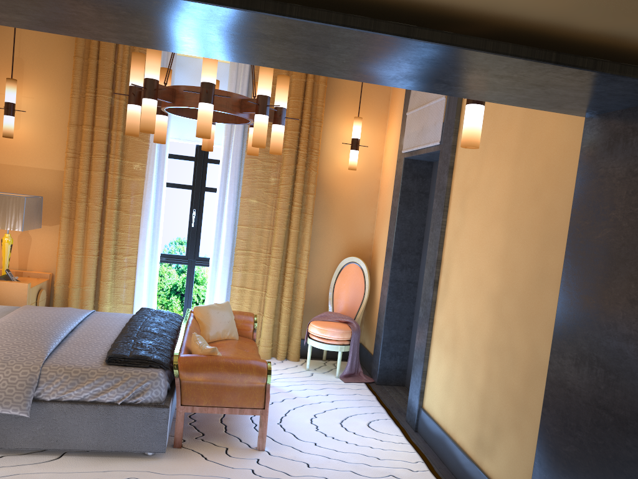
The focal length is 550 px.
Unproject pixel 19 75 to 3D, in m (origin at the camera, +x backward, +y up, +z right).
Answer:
(-5.22, 1.65, -2.83)

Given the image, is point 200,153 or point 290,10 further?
point 200,153

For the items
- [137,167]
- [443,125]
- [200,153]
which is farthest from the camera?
[200,153]

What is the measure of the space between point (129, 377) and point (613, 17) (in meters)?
2.96

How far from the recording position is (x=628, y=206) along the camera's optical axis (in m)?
1.99

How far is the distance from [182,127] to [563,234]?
4174 mm

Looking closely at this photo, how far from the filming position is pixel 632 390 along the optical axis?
1886mm

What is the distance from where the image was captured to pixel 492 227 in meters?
3.42

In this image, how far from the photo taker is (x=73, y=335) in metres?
3.82

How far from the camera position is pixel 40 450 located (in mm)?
3271

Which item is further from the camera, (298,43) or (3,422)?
(3,422)

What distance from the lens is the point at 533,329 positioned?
288cm

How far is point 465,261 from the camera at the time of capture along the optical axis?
3737 millimetres

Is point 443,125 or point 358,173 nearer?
point 443,125

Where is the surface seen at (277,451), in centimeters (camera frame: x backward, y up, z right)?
(-360, -131, -27)

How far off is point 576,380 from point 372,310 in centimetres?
363

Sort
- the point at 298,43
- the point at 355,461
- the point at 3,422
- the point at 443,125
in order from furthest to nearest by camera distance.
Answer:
the point at 443,125, the point at 355,461, the point at 3,422, the point at 298,43

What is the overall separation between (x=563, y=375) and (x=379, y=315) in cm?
316

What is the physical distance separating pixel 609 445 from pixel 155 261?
4.47m

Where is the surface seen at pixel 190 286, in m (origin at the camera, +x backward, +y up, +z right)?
(-5.94, -0.38, -1.38)

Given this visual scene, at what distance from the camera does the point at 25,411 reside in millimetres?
3081

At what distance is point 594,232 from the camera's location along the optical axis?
2.15 metres

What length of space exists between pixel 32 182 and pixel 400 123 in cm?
362
